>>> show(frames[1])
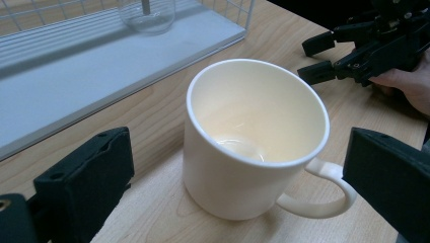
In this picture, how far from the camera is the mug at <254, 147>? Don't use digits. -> two hundred five millimetres
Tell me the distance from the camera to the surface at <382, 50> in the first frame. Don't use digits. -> two hundred nineteen millimetres
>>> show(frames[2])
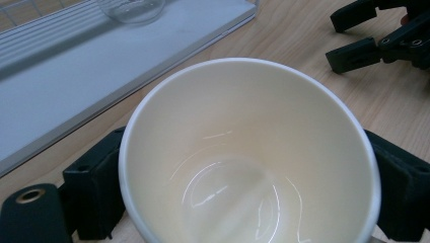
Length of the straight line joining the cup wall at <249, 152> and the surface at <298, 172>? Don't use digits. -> thirty-one millimetres
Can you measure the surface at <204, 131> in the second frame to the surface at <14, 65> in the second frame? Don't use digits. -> two hundred five millimetres
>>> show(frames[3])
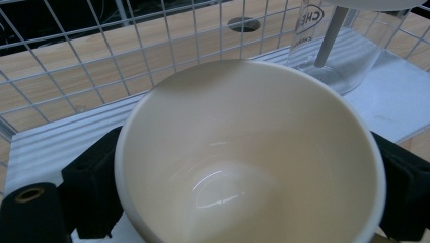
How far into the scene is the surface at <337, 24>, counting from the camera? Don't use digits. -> one hundred fifty-three millimetres
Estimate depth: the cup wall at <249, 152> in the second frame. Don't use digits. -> one hundred twenty-four millimetres
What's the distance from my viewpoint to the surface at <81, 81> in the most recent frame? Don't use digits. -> two hundred fifty-four millimetres
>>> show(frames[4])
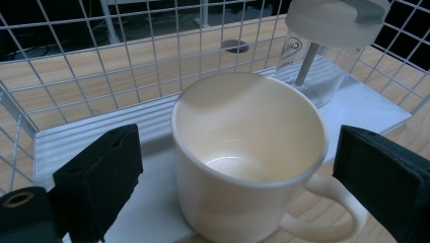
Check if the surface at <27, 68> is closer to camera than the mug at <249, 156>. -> no
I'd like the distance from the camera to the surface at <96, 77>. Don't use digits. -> two hundred ninety-eight millimetres
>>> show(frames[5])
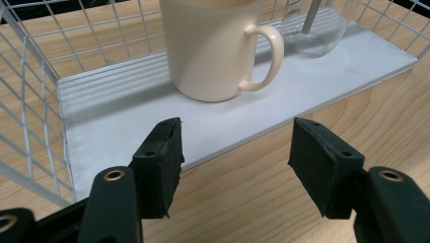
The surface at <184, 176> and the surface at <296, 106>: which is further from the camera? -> the surface at <296, 106>
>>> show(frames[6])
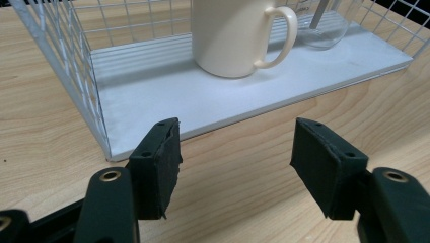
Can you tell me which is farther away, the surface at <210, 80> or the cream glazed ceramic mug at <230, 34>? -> the surface at <210, 80>
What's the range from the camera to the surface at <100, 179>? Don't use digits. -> sixty-five millimetres
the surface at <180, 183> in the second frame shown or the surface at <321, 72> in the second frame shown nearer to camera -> the surface at <180, 183> in the second frame shown
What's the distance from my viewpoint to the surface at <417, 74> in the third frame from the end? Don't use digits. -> three hundred sixty-three millimetres
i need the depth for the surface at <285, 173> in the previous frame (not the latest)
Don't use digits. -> one hundred ninety-one millimetres
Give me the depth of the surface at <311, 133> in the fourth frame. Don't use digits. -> one hundred twenty-seven millimetres
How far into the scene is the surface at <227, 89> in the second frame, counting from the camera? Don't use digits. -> ninety-eight millimetres
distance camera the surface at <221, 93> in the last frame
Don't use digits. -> two hundred twenty-seven millimetres
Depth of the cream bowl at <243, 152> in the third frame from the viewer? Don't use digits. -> one hundred twenty-two millimetres
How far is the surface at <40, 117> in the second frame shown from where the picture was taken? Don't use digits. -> one hundred sixty-eight millimetres
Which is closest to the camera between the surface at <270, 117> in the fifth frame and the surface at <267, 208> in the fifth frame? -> the surface at <267, 208> in the fifth frame
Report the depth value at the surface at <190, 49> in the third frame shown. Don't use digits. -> two hundred eighty-four millimetres
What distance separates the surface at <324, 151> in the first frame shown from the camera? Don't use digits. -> two hundred twenty-four millimetres
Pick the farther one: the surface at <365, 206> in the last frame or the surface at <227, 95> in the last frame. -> the surface at <227, 95> in the last frame
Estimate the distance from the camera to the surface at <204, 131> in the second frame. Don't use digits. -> one hundred nine millimetres
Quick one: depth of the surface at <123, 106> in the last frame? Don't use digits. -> two hundred seven millimetres
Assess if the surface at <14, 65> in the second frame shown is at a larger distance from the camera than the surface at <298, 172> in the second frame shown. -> yes
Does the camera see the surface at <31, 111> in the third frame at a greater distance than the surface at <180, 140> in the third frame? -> yes
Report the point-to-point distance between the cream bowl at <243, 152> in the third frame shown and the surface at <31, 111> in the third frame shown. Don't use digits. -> two hundred thirty-one millimetres
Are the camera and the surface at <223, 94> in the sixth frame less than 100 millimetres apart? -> no
